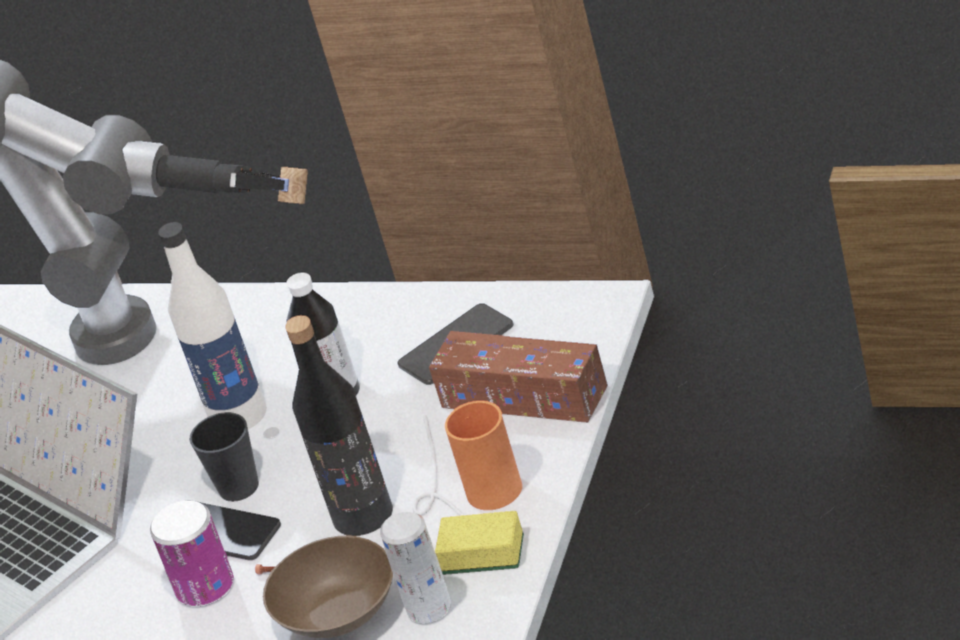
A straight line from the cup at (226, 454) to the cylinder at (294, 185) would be 1.1 ft long.
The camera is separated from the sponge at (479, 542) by 11.2 ft.
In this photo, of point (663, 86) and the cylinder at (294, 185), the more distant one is point (663, 86).
